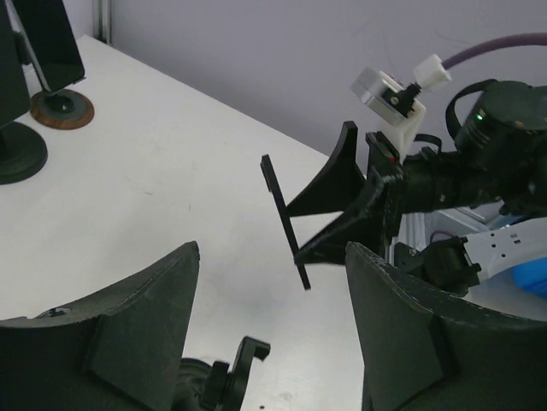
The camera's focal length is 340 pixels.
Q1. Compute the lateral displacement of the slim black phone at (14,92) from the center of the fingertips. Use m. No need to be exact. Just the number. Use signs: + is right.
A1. -0.30

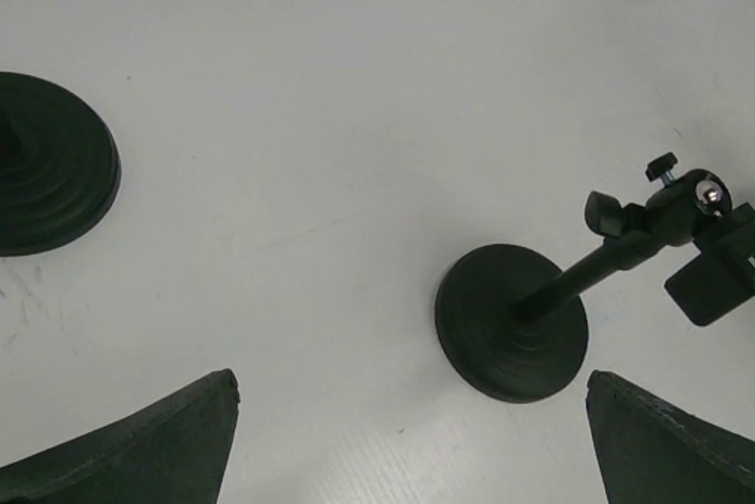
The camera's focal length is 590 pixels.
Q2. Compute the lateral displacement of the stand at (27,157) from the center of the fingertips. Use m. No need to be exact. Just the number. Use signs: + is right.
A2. -0.21

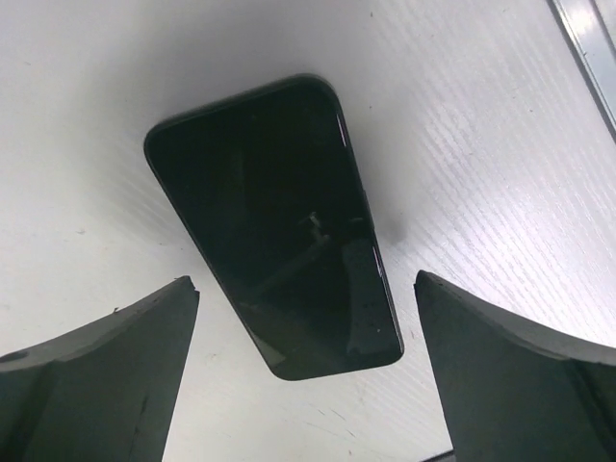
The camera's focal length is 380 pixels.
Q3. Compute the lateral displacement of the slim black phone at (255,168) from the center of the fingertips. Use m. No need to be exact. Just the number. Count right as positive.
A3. -0.02

